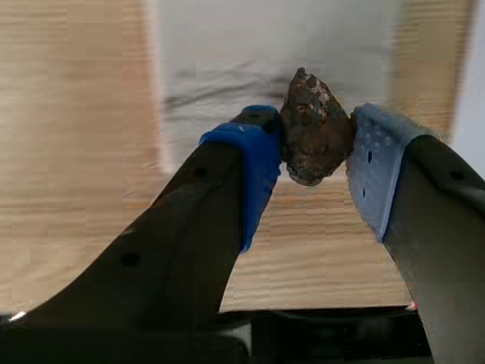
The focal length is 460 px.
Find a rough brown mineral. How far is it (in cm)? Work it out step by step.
Location: (318, 126)
Opposite edges: (282, 127), (352, 125)
Span in pixels = √((352 − 282)² + (127 − 125)²) = 70 px
Real span ≈ 2.0 cm
Depth = focal length × real span ÷ span in pixels = 460 × 2.0 ÷ 70 = 13.1 cm
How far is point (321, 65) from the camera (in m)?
0.112
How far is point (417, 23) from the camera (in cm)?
12.0
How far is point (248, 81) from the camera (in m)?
0.112
